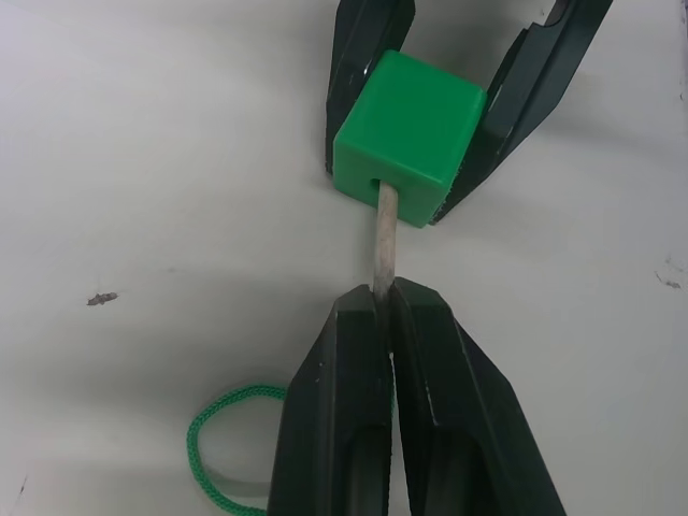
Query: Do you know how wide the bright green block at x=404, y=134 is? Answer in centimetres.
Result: My estimate is 2.8 centimetres.
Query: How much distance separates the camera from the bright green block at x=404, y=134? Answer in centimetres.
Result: About 9.9 centimetres.
